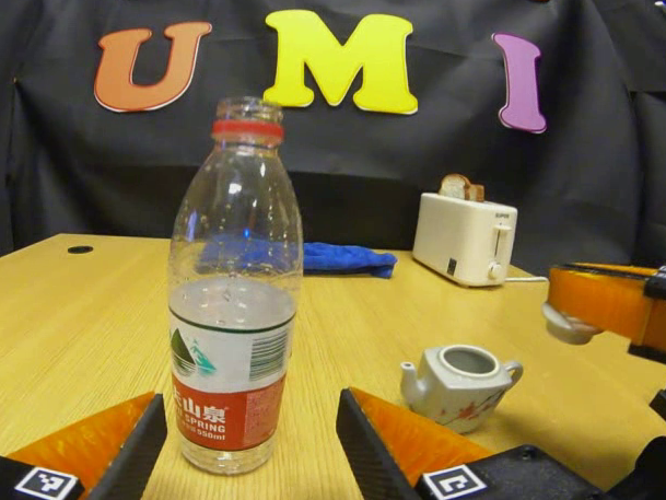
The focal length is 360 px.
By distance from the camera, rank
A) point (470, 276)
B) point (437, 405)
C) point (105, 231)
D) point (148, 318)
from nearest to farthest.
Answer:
point (437, 405) → point (148, 318) → point (470, 276) → point (105, 231)

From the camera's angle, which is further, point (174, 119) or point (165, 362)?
point (174, 119)

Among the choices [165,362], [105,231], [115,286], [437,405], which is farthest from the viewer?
[105,231]

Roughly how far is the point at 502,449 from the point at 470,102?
2.563 ft

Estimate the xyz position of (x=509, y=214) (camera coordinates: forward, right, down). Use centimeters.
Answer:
(54.8, 30.8, -6.8)

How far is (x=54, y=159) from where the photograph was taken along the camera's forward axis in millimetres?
610

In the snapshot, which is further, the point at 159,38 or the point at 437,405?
the point at 159,38

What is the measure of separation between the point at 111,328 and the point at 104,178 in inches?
20.83

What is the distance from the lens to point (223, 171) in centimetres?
12.4

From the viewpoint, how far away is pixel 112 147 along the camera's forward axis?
627mm

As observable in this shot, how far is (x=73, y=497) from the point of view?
4.9 cm

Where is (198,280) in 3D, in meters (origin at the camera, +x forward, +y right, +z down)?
(0.126, -0.051, 0.013)

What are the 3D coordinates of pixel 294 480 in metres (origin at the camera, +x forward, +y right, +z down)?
(0.159, -0.014, 0.150)

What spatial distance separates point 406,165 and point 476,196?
0.183 m

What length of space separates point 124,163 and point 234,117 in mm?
679

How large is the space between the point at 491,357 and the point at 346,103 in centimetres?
64.0

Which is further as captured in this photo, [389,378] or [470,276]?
[470,276]

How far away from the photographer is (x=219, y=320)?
0.128 metres

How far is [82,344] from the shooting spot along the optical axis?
0.246 metres

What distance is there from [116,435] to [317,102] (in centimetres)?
73.2

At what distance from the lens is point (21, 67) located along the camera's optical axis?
50.5 centimetres

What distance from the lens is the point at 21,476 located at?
0.044 m

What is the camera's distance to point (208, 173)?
126mm
